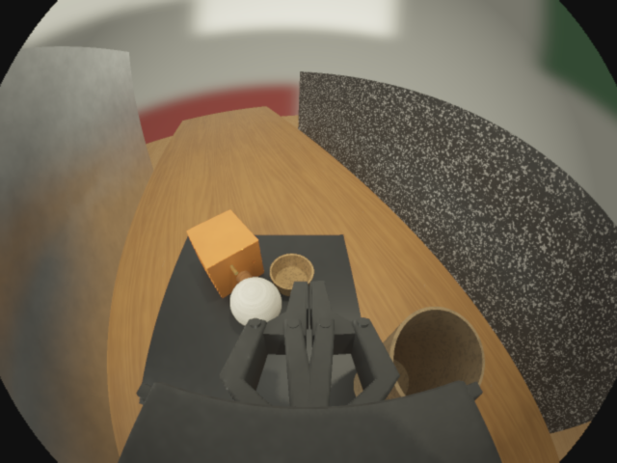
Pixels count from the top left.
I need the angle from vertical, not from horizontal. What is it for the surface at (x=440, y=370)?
~3 degrees
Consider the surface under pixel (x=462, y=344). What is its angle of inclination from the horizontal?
~88 degrees
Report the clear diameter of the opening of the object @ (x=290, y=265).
~0.05 m
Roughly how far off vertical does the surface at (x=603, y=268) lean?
~0 degrees
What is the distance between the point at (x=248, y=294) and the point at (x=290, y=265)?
~0.10 m
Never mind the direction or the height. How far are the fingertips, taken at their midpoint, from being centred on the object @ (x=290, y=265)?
~0.10 m
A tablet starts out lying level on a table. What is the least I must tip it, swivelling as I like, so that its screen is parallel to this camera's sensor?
~46 degrees
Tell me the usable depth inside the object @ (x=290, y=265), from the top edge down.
~0.02 m
